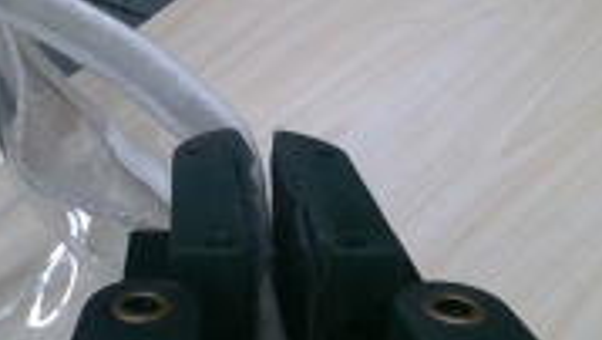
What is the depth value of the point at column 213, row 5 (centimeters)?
Maybe 37.0 cm.
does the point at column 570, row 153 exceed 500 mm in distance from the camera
nope
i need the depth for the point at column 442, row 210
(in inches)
Its depth is about 12.1 in.
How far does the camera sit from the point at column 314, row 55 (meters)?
Looks like 0.349 m.
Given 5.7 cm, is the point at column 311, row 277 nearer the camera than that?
nope
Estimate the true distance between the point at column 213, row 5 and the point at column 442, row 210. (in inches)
roughly 6.1 in
